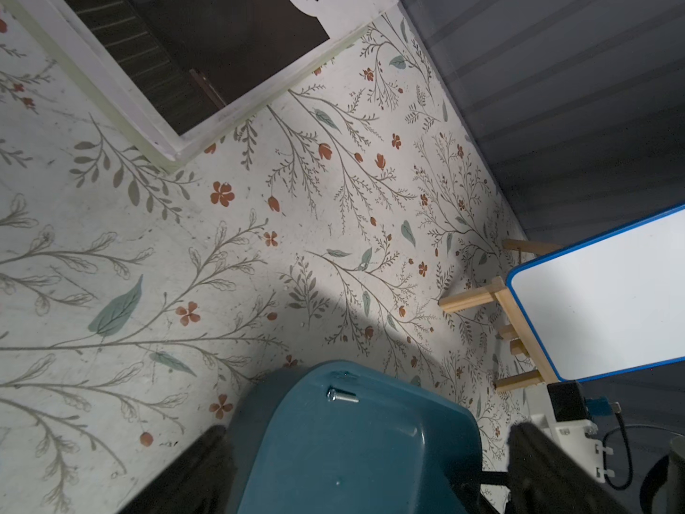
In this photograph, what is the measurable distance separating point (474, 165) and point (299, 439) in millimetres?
420

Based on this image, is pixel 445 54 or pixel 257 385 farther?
pixel 445 54

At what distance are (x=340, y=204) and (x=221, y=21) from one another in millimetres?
149

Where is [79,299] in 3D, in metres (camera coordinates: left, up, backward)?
(0.137, -0.021, -0.178)

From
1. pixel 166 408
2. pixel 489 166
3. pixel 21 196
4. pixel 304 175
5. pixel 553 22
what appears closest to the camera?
pixel 21 196

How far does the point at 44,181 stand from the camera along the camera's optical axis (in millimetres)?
174

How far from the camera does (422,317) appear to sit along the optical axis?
360mm

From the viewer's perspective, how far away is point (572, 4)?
0.341m

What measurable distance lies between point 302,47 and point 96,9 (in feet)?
0.386

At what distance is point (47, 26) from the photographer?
177 millimetres

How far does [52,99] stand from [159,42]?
0.062 m

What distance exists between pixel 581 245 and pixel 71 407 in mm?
394

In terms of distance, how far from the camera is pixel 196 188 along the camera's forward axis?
21.9 cm

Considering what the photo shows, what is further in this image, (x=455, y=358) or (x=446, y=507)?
(x=455, y=358)

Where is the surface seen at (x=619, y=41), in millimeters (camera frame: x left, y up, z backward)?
(-321, 233, -345)

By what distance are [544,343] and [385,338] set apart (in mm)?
208

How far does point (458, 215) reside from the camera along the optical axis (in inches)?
16.96

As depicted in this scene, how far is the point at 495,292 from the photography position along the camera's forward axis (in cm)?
32.1

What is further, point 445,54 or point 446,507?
point 445,54

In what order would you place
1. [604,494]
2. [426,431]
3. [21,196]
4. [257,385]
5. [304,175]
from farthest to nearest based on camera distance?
[426,431] → [304,175] → [257,385] → [21,196] → [604,494]

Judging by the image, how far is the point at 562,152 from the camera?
469 mm

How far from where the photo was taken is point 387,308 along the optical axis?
323mm

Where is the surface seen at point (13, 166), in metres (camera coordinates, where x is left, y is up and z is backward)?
(0.158, 0.041, -0.168)
